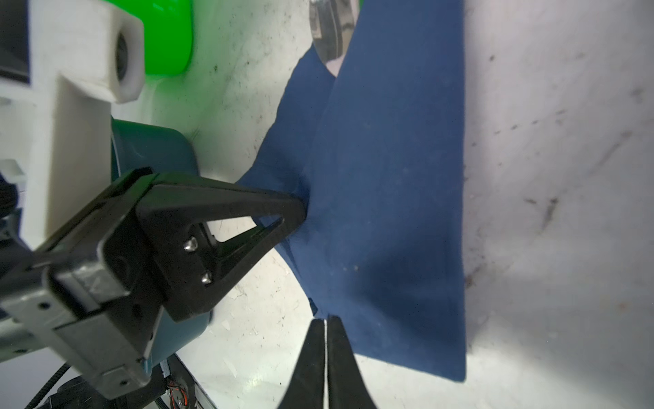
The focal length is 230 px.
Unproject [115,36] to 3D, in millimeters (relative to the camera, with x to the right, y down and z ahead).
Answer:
(-80, -58, 88)

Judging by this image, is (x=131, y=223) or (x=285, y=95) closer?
(x=131, y=223)

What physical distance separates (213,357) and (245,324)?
0.349ft

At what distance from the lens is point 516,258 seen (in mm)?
86

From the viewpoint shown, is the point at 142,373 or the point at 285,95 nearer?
the point at 142,373

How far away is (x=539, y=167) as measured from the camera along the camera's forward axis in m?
0.079

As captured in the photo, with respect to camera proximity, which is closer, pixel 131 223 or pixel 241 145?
pixel 131 223

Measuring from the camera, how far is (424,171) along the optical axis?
0.094 meters

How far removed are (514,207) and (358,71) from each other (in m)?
0.083

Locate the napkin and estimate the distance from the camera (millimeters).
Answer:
(389, 177), 101 millimeters

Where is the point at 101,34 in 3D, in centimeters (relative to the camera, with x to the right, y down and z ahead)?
(-8.0, -5.5, 8.3)

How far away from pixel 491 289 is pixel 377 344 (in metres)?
0.058

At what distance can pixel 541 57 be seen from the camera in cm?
7.5

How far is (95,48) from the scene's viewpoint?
8.2cm

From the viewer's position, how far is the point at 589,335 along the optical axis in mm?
77

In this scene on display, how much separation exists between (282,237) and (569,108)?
0.132m

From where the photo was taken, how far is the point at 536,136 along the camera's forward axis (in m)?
0.078

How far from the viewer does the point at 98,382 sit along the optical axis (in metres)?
0.090

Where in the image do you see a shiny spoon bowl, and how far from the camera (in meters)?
[330, 28], 0.123 meters
